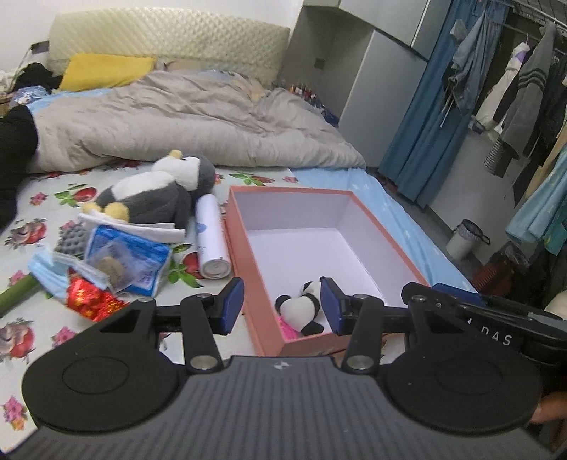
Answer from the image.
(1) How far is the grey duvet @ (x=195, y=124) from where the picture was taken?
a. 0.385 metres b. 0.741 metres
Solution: b
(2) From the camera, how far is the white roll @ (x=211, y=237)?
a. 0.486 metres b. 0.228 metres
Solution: a
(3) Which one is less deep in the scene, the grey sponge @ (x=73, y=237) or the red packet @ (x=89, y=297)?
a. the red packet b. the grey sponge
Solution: a
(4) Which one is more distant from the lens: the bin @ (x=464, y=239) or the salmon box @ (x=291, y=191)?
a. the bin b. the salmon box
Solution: a
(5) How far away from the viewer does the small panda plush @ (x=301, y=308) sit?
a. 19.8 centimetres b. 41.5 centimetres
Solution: b
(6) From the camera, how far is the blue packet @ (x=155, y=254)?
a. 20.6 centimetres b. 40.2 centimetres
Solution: b
